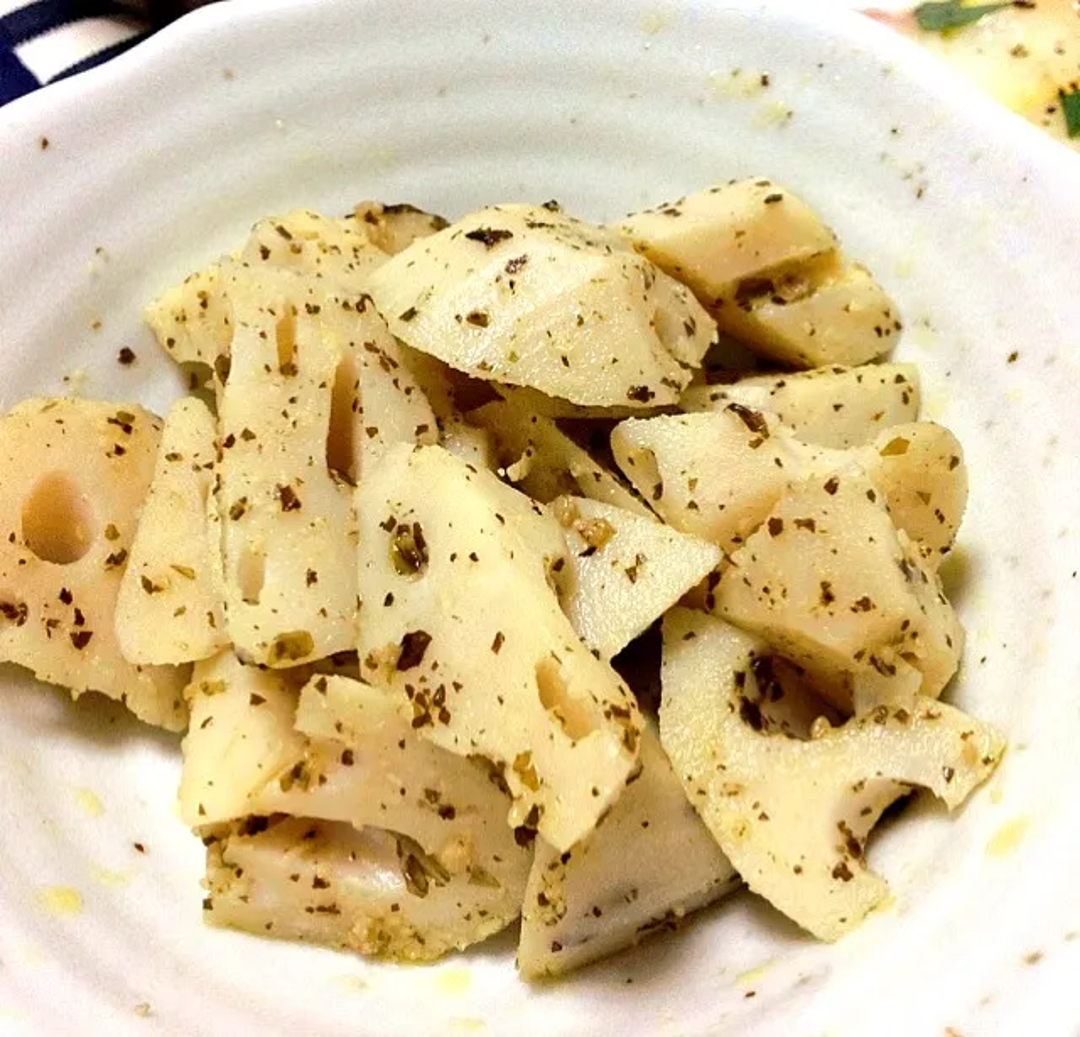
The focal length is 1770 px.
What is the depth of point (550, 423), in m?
0.204
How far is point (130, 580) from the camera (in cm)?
19.5
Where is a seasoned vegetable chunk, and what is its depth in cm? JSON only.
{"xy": [490, 639], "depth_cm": 17.7}
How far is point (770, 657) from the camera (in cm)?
19.2
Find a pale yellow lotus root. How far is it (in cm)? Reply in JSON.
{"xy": [770, 274], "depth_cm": 21.8}
